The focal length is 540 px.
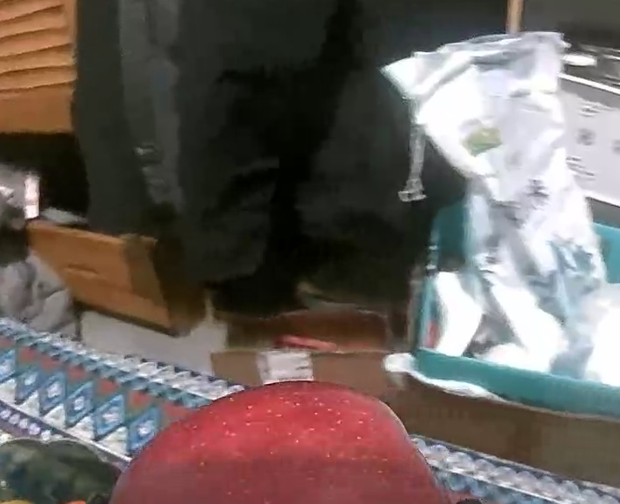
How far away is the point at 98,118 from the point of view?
25.31 inches

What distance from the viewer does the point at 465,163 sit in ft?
1.608

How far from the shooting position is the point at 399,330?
0.782 m

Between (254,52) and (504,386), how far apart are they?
40.2cm

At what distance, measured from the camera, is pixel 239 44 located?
49.6 cm

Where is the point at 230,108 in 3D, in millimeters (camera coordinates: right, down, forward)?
(-78, -146, 524)

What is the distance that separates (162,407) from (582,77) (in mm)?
696

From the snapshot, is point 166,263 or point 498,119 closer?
point 498,119

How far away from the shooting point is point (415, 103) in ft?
1.564

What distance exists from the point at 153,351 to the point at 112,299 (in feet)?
0.421

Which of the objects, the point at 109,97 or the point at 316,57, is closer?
the point at 316,57

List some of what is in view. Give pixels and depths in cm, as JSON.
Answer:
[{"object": "bowl", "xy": [47, 468], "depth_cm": 38.9}]

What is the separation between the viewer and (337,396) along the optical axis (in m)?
0.100

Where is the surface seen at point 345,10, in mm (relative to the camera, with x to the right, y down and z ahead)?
(38, -252, 517)

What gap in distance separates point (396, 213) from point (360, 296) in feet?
0.992

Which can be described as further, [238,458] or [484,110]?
[484,110]

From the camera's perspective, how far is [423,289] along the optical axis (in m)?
0.561

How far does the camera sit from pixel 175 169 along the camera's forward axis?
615 mm
